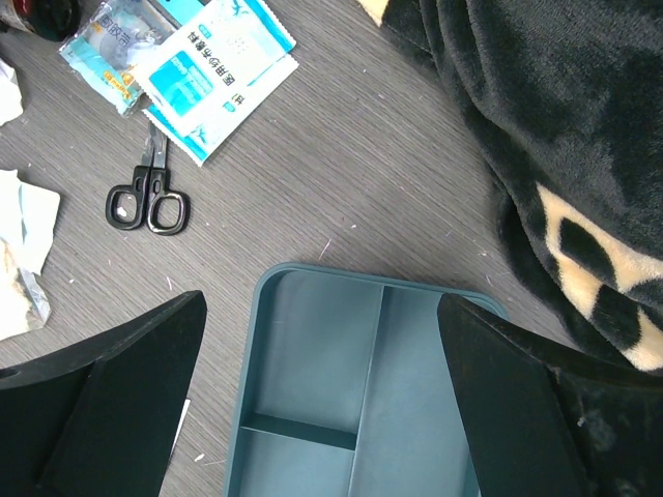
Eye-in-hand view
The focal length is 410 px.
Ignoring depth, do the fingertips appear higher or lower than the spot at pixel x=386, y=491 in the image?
higher
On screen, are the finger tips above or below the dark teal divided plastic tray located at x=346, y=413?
above
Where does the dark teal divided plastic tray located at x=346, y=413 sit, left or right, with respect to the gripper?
right
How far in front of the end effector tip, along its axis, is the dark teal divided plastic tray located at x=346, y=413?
1.0 cm
